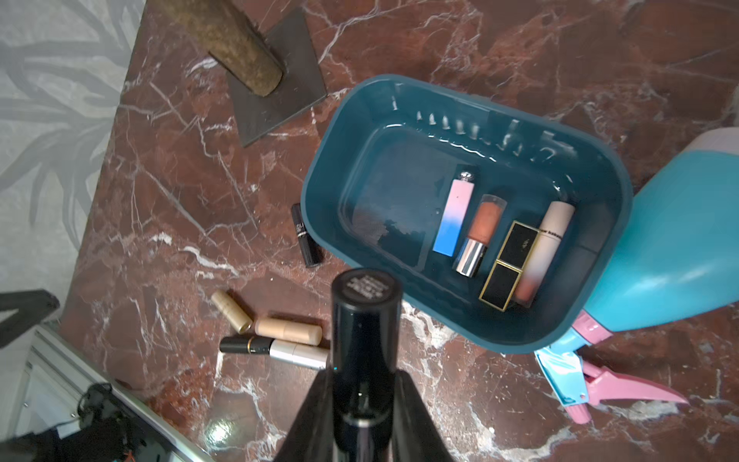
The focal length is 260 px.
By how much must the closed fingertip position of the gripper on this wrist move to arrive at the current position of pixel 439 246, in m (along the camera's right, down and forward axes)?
(0.077, -0.038, 0.160)

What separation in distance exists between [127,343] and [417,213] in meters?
0.50

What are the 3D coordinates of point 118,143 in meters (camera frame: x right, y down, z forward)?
(-0.453, -0.156, 0.485)

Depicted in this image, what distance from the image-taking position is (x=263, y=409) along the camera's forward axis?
32.9 centimetres

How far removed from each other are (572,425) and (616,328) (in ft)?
0.31

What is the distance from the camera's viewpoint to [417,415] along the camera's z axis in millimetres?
69

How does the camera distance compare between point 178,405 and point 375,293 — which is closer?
point 375,293

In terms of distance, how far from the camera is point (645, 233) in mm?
176

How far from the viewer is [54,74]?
1.524ft

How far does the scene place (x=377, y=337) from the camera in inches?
2.72

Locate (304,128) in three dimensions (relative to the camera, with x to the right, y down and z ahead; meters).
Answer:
(-0.075, -0.130, 0.349)

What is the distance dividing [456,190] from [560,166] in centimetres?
8.5

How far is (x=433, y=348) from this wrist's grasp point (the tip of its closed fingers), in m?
0.20

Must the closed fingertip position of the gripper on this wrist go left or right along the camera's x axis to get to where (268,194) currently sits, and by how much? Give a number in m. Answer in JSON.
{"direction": "left", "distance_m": 0.127}

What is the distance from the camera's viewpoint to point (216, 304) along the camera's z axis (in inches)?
13.75

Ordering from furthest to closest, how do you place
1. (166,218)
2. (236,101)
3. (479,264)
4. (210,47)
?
(166,218) > (236,101) > (210,47) > (479,264)

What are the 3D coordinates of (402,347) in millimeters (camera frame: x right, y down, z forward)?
(45, 116, 280)

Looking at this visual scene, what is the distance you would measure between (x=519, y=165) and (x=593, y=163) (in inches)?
2.44

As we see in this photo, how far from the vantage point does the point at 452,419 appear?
0.26 m

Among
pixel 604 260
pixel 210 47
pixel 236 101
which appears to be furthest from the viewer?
pixel 236 101

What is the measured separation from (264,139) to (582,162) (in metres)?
0.36

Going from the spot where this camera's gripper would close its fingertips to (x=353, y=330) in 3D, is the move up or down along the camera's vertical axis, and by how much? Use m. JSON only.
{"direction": "up", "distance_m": 0.026}

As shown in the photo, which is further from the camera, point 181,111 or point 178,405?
point 181,111

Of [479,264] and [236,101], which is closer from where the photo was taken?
[479,264]

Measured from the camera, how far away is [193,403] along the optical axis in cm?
36.8

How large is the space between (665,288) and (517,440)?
169 millimetres

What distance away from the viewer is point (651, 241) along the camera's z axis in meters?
0.17
